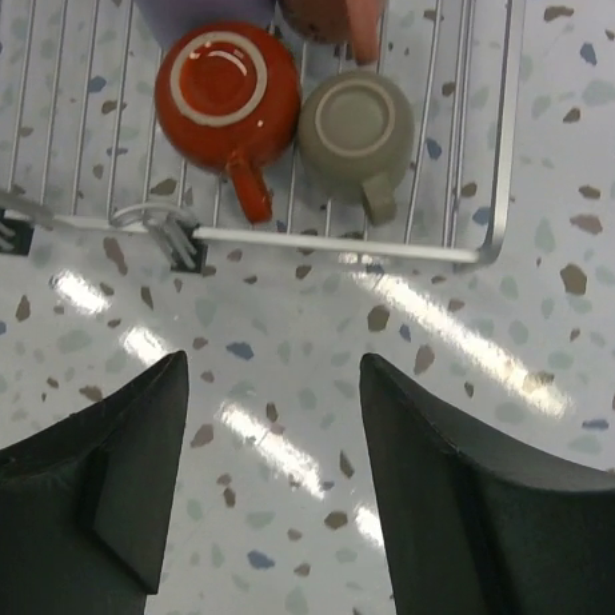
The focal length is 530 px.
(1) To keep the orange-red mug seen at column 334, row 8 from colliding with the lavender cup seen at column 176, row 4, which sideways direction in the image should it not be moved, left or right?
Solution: Left
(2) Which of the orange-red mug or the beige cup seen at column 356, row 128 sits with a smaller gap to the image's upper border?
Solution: The orange-red mug
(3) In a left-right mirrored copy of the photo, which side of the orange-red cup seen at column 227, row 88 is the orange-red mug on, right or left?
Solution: Left
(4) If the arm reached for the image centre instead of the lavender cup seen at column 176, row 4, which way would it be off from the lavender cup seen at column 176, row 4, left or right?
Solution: Right
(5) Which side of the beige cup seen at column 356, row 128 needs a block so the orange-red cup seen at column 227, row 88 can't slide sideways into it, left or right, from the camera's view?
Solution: Left
